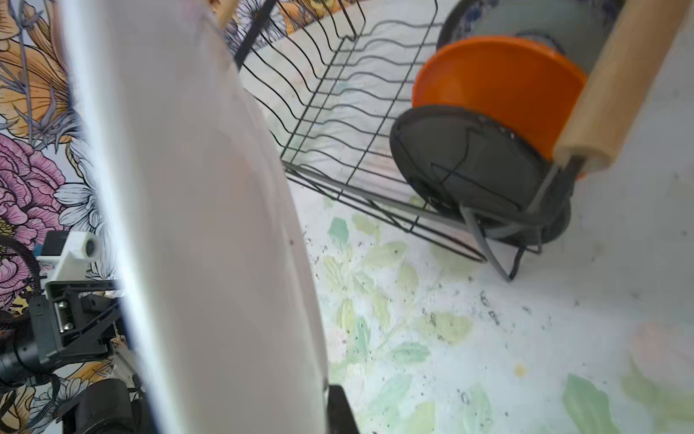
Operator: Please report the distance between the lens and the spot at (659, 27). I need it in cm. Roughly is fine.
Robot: 12 centimetres
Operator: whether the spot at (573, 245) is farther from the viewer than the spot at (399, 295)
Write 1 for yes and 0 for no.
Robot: 0
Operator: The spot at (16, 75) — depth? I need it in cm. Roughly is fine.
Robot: 50 centimetres
